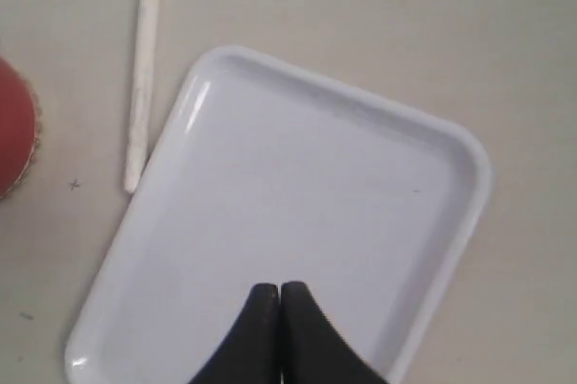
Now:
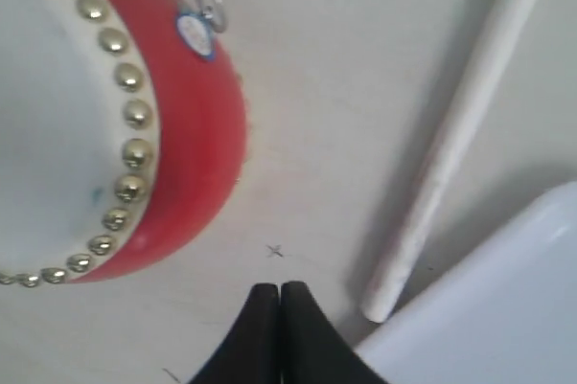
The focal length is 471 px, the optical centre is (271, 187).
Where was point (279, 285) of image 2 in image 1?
[82, 207]
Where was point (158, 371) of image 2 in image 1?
[15, 318]
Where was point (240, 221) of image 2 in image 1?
[50, 174]
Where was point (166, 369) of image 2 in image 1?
[20, 313]
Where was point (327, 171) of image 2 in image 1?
[93, 117]
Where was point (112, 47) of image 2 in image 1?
out of view
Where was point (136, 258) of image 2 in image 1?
out of view
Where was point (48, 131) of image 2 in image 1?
out of view
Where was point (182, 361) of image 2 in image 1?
[30, 300]
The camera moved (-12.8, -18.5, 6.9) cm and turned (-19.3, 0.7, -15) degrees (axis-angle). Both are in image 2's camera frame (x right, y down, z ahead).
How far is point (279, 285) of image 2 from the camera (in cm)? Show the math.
Same point in image 1: (82, 207)
Lens distortion: small
Corrected for the turn = (82, 207) rotated by (19.3, -0.7, 15) degrees = (86, -10)
Shift in y = -10 - 285 = -295 px
Pixels from centre = -10 - 187 = -197 px
Depth = (focal length * move down - pixels from centre * move ahead) / shift = (471 * (-18.5) - (-197) * 6.9) / (-295) = (-8713.5 - (-1359.3)) / (-295) = -7354.2 / (-295) = 24.9 cm
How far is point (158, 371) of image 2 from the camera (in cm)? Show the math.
Same point in image 1: (15, 318)
Lens distortion: small
Corrected for the turn = (15, 318) rotated by (19.3, -0.7, 15) degrees = (6, 88)
Shift in y = 88 - 371 = -283 px
Pixels from centre = 88 - 187 = -99 px
Depth = (focal length * move down - pixels from centre * move ahead) / shift = (471 * (-18.5) - (-99) * 6.9) / (-283) = (-8713.5 - (-683.1)) / (-283) = -8030.4 / (-283) = 28.4 cm
